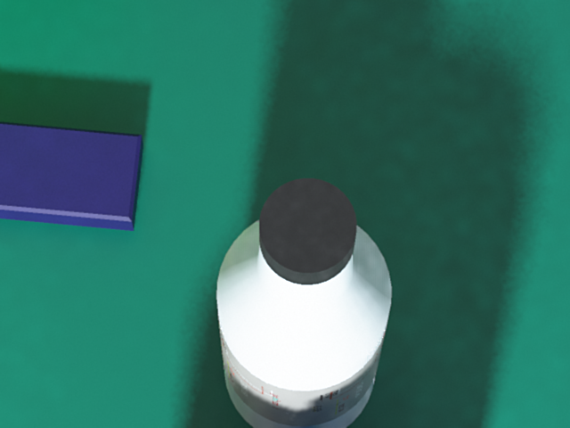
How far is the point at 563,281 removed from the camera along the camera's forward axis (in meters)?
0.977

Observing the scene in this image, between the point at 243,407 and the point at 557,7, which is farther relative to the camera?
the point at 557,7

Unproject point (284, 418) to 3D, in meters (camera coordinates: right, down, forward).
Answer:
(0.000, 0.076, 0.909)

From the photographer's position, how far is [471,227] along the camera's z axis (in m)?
0.983

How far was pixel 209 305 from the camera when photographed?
97.4 centimetres

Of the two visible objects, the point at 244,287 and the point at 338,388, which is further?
the point at 338,388

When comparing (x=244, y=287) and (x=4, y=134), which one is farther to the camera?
(x=4, y=134)

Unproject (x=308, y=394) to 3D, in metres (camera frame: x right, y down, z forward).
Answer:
(0.008, 0.063, 0.856)

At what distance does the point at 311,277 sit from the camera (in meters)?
0.747

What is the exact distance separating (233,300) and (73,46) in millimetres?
219

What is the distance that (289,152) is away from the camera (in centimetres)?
99.0

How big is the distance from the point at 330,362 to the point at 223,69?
21.3cm

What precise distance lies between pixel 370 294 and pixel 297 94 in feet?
0.655

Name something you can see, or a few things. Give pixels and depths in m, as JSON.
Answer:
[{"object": "bottle", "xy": [303, 311], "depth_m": 0.790}]

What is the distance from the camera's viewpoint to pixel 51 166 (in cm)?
96.9

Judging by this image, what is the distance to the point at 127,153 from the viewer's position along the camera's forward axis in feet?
3.185

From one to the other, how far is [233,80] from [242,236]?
0.578ft

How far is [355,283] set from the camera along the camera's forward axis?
799 mm
